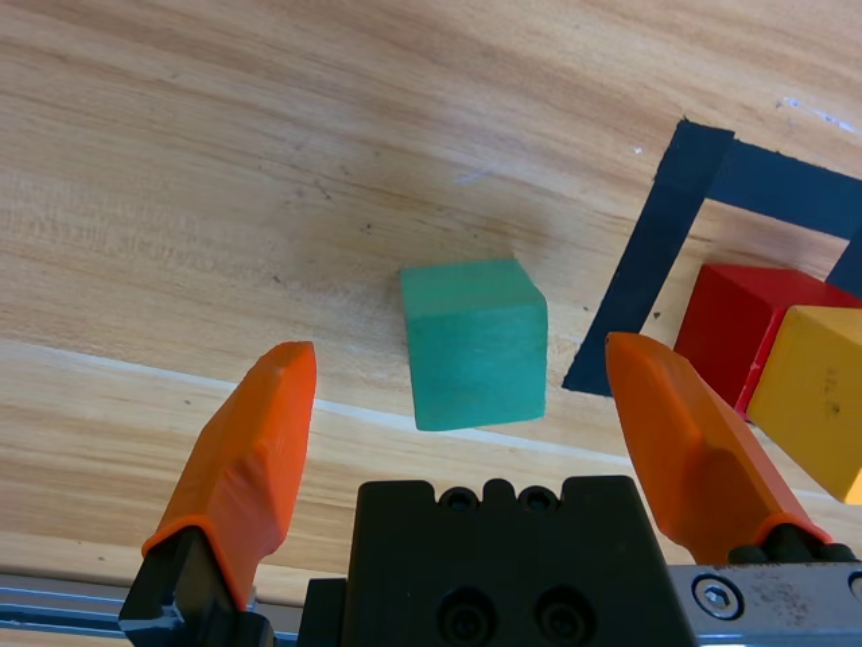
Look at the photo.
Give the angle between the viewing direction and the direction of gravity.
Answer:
26 deg
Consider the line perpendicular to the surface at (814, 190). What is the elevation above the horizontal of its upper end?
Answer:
90 deg
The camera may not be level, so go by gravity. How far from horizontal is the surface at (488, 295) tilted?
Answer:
90 deg
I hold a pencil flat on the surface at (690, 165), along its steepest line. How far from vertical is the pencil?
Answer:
90 deg
